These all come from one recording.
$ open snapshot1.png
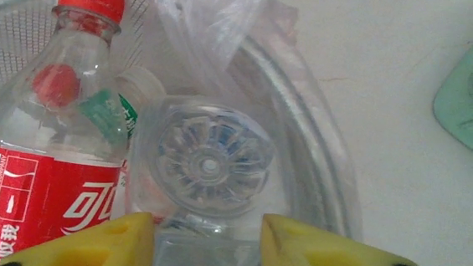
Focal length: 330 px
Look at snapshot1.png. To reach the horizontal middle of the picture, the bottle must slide right.
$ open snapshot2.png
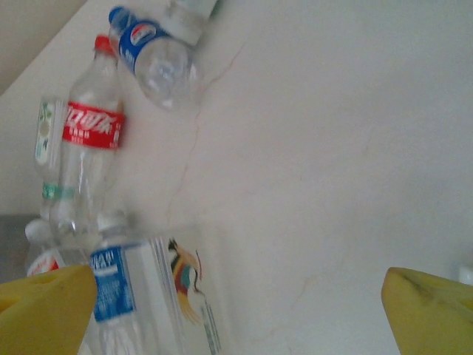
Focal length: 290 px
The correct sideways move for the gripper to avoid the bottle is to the right.
